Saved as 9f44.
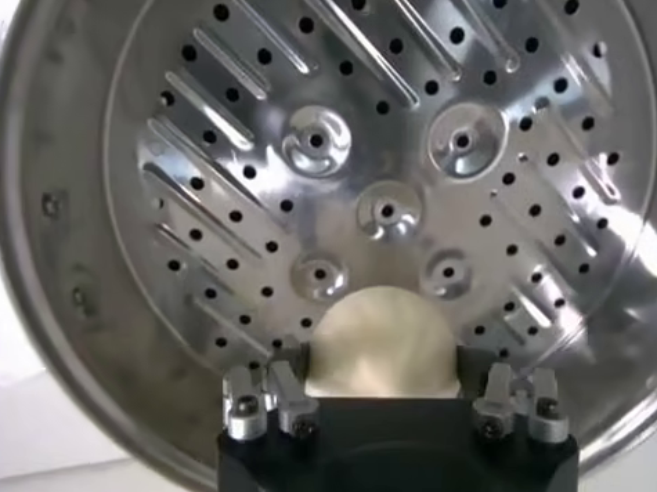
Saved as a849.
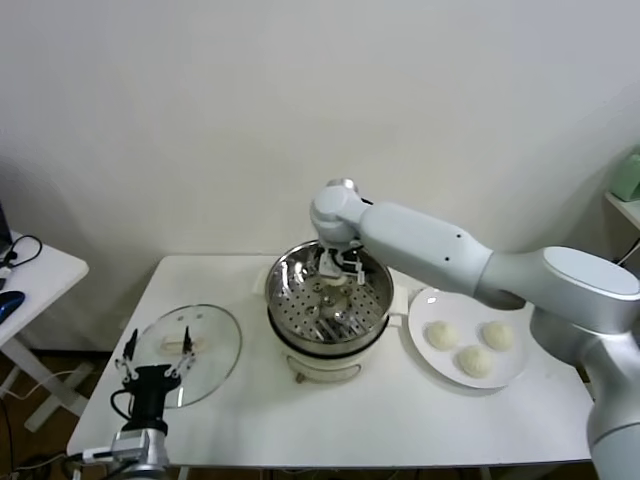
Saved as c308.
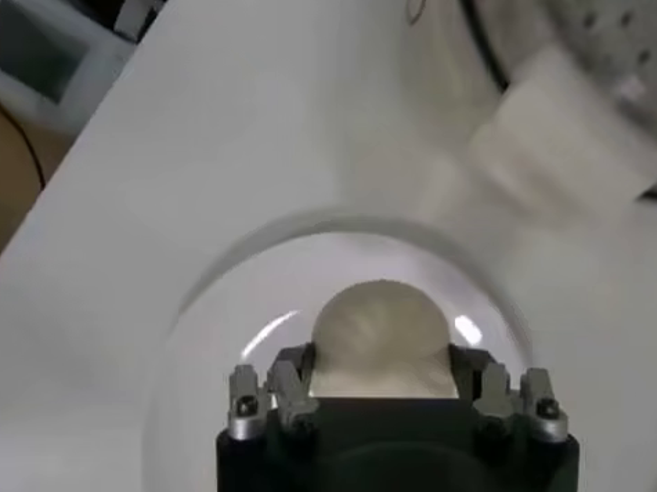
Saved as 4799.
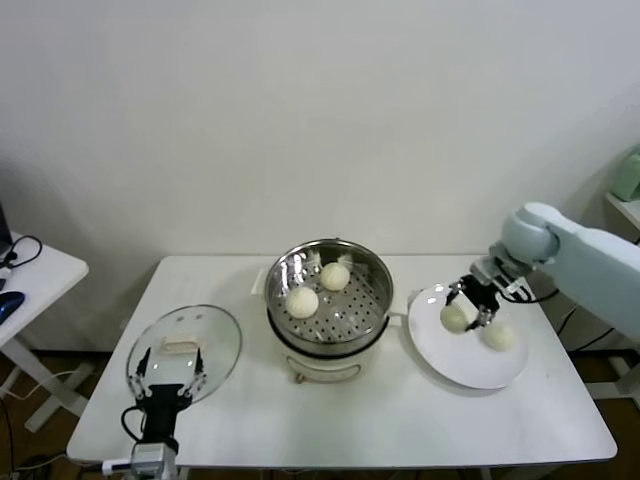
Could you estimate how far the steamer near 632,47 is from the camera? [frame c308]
About 26.3 centimetres
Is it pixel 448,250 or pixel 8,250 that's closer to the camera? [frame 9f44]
Pixel 8,250
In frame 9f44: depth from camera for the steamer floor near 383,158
About 22.9 centimetres
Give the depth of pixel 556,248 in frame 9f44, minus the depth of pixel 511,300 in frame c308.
-15.4 centimetres
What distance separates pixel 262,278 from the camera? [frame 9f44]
About 25.8 centimetres
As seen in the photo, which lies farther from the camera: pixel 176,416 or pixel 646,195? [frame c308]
Pixel 176,416
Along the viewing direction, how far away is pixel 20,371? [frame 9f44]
About 44.9 centimetres
